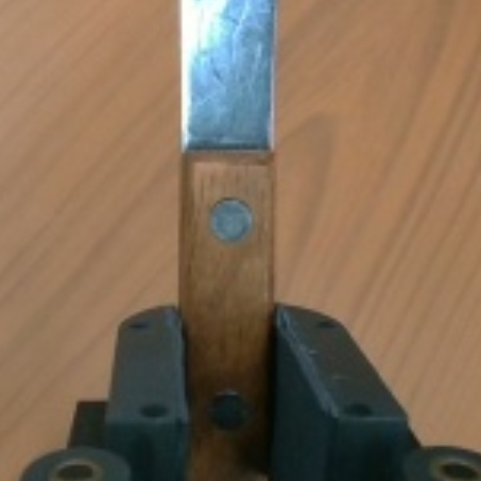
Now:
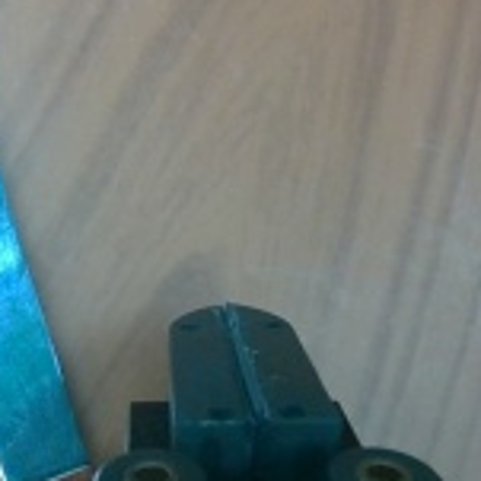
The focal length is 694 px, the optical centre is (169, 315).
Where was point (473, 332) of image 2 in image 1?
[461, 217]
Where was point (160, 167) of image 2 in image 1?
[314, 63]
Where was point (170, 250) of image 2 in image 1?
[311, 108]
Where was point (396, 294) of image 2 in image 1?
[424, 180]
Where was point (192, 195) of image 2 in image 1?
[328, 84]
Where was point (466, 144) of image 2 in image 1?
[473, 117]
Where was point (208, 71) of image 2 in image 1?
[347, 24]
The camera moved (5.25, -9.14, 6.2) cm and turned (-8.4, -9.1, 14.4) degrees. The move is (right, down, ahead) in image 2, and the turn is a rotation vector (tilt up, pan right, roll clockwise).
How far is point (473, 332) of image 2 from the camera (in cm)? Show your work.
Match in image 1: (461, 217)
Lens distortion: small
Without the rotation = (461, 217) rotated by (8.4, 9.1, -14.4) degrees = (563, 3)
Parallax in y = 3 - 332 = -329 px
Pixels from centre = 3 - 315 = -312 px
Depth = (focal length * move down - pixels from centre * move ahead) / parallax = (694 * (-9.14) - (-312) * 6.2) / (-329) = (-6343.16 - (-1934.4)) / (-329) = -4408.76 / (-329) = 13.4 cm
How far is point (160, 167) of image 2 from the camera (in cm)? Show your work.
Match in image 1: (314, 63)
Lens distortion: small
Without the rotation = (314, 63) rotated by (8.4, 9.1, -14.4) degrees = (358, -120)
Parallax in y = -120 - 167 = -287 px
Pixels from centre = -120 - 315 = -435 px
Depth = (focal length * move down - pixels from centre * move ahead) / parallax = (694 * (-9.14) - (-435) * 6.2) / (-287) = (-6343.16 - (-2697)) / (-287) = -3646.16 / (-287) = 12.7 cm
